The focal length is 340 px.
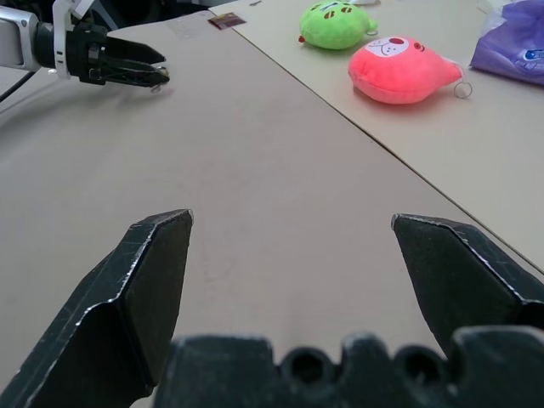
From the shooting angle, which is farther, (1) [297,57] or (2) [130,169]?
(1) [297,57]

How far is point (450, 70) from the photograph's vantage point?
1.069 feet

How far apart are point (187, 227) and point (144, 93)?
37.6 centimetres

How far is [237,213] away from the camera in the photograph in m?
0.267

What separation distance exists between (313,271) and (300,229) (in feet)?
0.121

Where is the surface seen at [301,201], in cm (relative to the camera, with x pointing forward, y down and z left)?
(27.1, -0.1, -2.7)

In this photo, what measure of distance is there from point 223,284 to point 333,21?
13.75 inches

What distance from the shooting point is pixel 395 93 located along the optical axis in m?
0.318

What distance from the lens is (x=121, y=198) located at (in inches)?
11.43

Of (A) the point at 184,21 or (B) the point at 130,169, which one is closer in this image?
(B) the point at 130,169

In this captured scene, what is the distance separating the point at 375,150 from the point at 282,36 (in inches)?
11.05

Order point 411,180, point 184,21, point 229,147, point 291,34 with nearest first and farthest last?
point 411,180, point 229,147, point 291,34, point 184,21

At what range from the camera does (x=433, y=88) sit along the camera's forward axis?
1.066 feet

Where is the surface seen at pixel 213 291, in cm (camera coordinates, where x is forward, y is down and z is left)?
(22.0, 5.8, 3.5)

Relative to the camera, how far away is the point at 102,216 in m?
0.278

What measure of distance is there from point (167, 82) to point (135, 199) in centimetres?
21.2

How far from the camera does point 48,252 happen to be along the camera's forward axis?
0.256 m

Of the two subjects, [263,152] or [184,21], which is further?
[184,21]

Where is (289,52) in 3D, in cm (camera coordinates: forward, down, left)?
(45.7, -20.6, -3.0)

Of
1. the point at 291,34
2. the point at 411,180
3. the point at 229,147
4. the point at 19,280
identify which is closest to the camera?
the point at 19,280

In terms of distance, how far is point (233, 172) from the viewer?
302mm

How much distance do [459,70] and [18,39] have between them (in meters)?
0.452

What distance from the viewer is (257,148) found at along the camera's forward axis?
1.061 ft
